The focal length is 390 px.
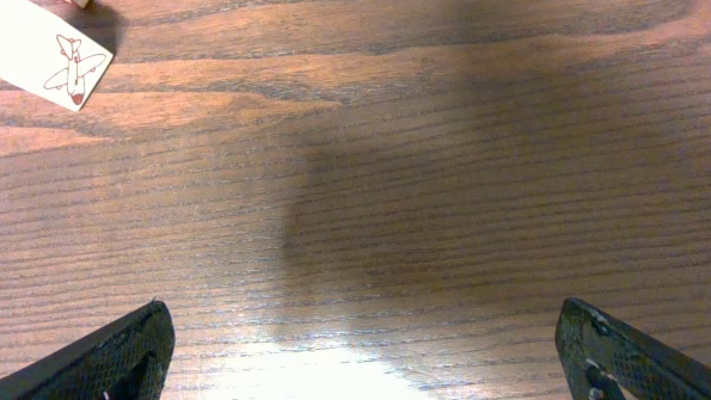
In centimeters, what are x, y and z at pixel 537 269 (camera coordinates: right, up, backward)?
(6.6, -2.5, -13.9)

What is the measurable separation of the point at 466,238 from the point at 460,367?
0.150 ft

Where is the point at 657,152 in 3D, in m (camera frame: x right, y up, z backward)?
(0.111, 0.018, -0.140)

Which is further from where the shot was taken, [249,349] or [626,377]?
[249,349]

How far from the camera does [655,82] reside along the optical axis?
143 mm

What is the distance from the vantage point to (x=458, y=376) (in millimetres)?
138

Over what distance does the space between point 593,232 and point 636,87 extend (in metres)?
0.06

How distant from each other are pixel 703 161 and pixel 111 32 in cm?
24.7

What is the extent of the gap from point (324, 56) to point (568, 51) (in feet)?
0.32

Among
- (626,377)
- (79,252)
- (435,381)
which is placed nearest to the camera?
(626,377)

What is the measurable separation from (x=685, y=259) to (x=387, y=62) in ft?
0.43

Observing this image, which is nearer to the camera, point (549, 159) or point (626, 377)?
point (626, 377)

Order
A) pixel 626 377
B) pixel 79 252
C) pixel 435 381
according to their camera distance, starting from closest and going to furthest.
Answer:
pixel 626 377 < pixel 435 381 < pixel 79 252

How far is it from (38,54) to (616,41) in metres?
0.22

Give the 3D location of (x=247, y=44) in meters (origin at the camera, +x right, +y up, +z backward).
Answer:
(-0.046, 0.067, -0.165)

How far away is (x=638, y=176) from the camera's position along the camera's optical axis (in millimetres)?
140

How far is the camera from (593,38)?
0.486 ft

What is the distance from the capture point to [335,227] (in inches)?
5.92

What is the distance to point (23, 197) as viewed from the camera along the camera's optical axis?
168 mm

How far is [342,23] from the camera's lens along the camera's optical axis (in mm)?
161

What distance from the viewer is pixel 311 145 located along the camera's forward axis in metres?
0.16

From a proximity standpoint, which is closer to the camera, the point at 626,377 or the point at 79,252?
the point at 626,377

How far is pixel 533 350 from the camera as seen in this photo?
5.35 inches
